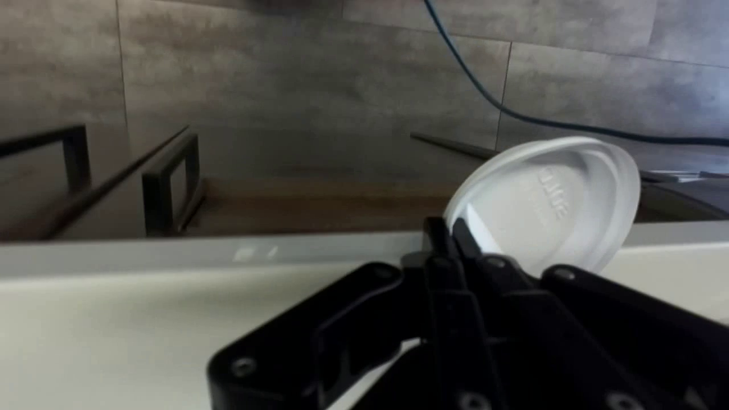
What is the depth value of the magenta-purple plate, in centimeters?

I can't answer that: there isn't a magenta-purple plate in the photo.

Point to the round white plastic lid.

(549, 202)

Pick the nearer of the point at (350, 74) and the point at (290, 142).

Of the point at (290, 142) and the point at (350, 74), the one nearer the lens is the point at (290, 142).

